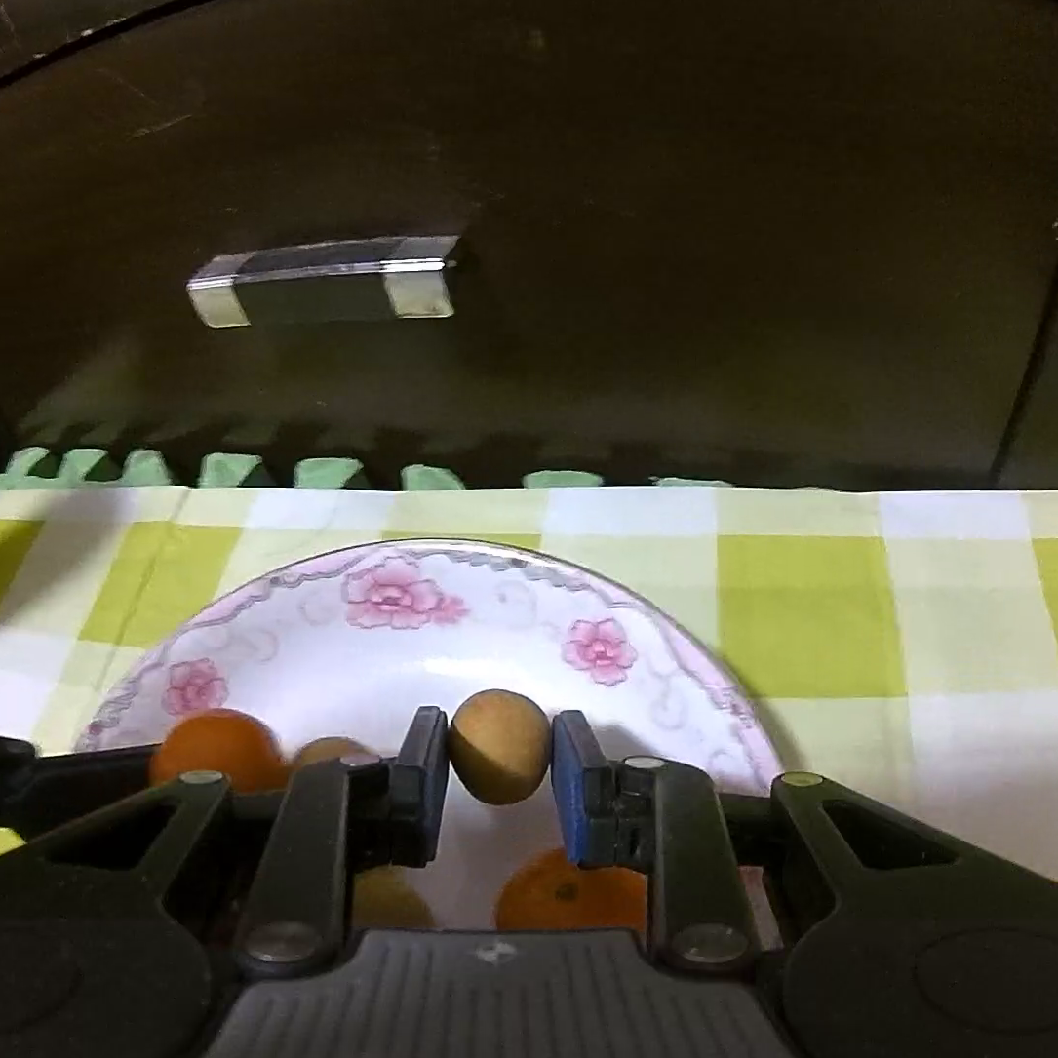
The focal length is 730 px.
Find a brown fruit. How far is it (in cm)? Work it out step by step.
Pixel: (501, 741)
Edge pixels: (499, 689), (499, 804)
Size in pixels = 804 - 689 = 115 px
Physical size: about 2.2 cm
Depth = focal length * physical size / size in pixels = 730 * 2.2 / 115 = 14.0 cm
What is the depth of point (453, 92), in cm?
16.5
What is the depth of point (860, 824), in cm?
7.6
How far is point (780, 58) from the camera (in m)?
0.137
